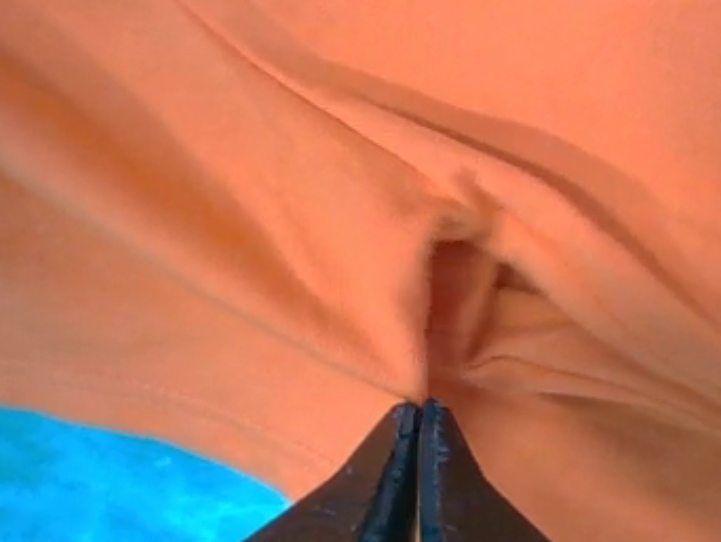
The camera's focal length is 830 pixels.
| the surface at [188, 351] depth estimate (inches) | 7.7 |
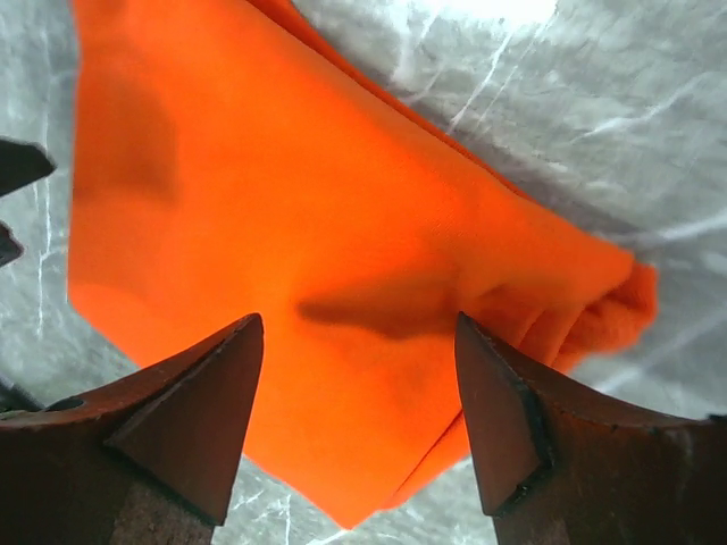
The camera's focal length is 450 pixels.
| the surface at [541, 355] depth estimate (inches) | 5.1 |
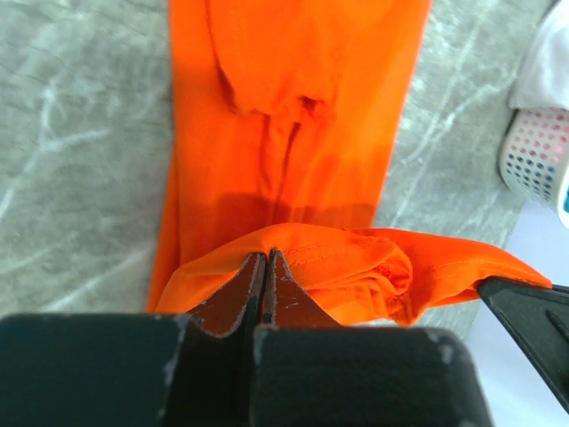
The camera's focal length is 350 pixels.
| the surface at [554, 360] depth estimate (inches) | 7.5 |
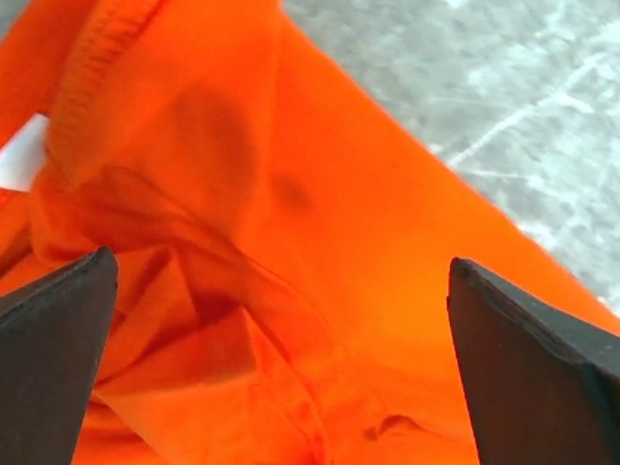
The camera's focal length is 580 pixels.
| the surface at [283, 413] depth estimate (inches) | 10.5 |
